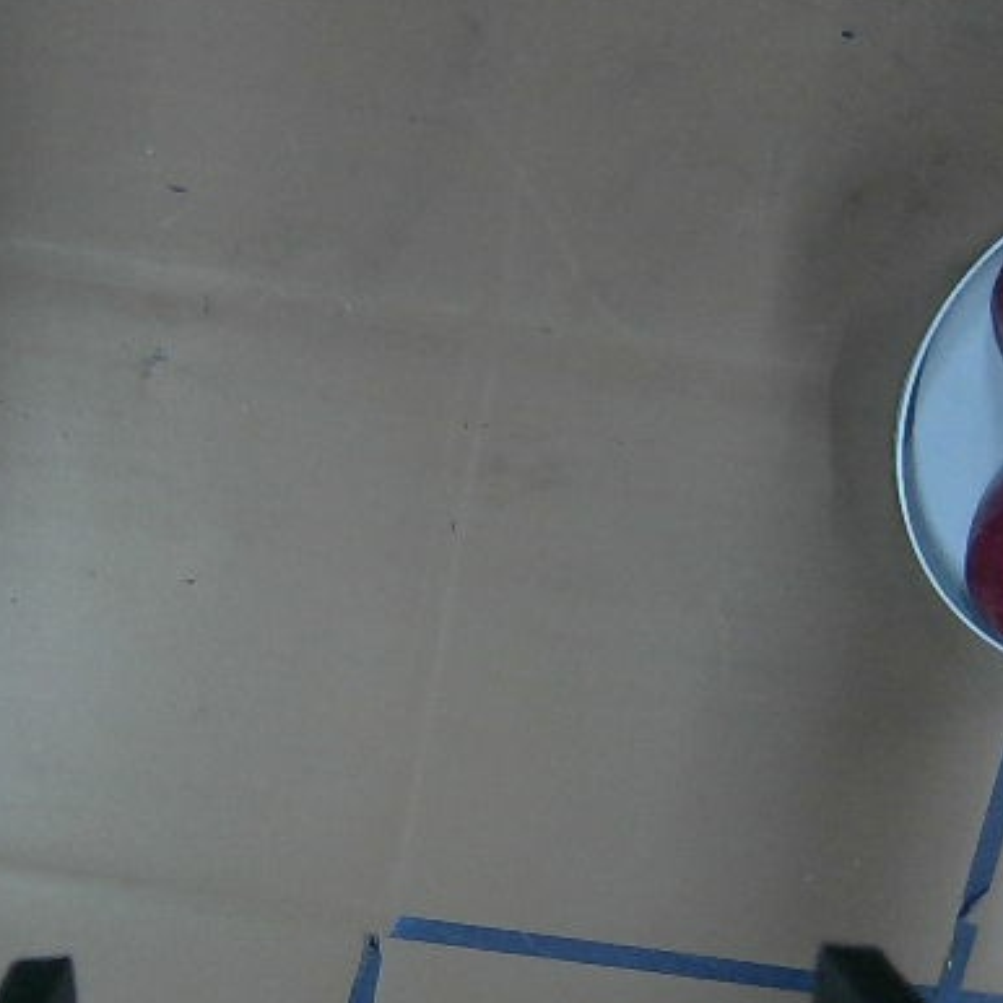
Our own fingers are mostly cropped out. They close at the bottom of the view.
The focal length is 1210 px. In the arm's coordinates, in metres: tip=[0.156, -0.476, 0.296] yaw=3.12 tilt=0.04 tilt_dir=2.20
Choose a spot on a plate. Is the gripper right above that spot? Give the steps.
Plate: pixel (941, 440)
Spot straight below the gripper: (367, 596)
Gap right in the image ≈ 0.211 m
Gap up in the image ≈ 0.055 m
Image right, in the arm's axes = (cos(yaw), sin(yaw)) = (cos(3.12), sin(3.12)) = (-1.000, 0.022)
Image up, in the arm's axes = (-sin(yaw), cos(yaw)) = (-0.022, -1.000)
Move = gap right * image right + gap up * image up = 0.211 * (-1.000, 0.022) + 0.055 * (-0.022, -1.000) = (-0.212, -0.050) m
Target = tip + move = (0.156, -0.476) + (-0.212, -0.050) = (-0.056, -0.526) m
Length of the move = sqrt((-0.212)^2 + (-0.050)^2) = 0.218 m
Lined up (within 0.02 m)? 0.218 >= 0.02, so no
